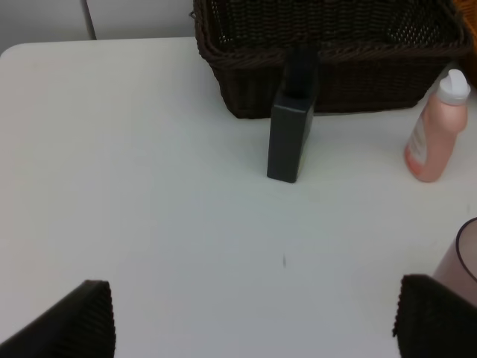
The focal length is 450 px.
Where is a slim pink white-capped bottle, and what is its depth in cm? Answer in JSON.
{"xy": [428, 152], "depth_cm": 46.1}
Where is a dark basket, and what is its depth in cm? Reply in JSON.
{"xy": [384, 50], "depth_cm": 47.0}
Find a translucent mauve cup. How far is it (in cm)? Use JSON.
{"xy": [456, 272], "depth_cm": 32.9}
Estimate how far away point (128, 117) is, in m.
0.548
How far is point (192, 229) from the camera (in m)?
0.445
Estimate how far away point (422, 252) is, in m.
0.433
